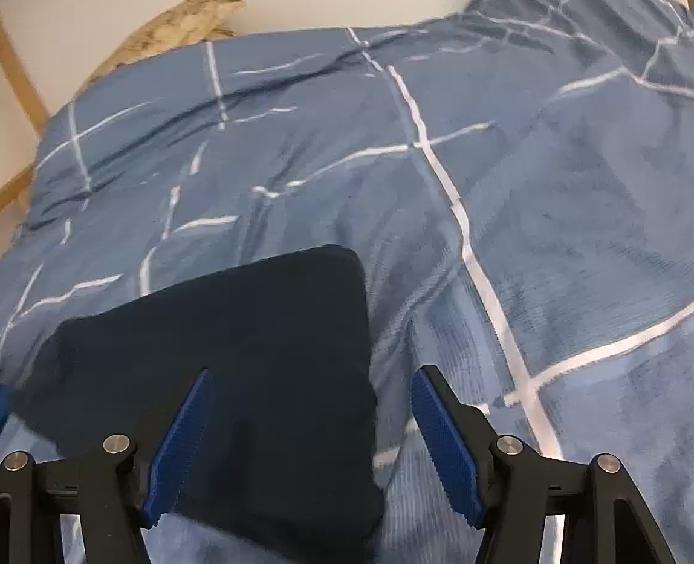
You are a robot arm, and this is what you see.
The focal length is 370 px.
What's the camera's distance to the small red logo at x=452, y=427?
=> no small red logo in this image
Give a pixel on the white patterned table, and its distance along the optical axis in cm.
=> white patterned table not visible
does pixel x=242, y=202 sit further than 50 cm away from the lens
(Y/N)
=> N
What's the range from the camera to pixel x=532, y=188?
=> 25 cm
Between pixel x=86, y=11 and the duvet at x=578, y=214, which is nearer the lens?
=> the duvet at x=578, y=214
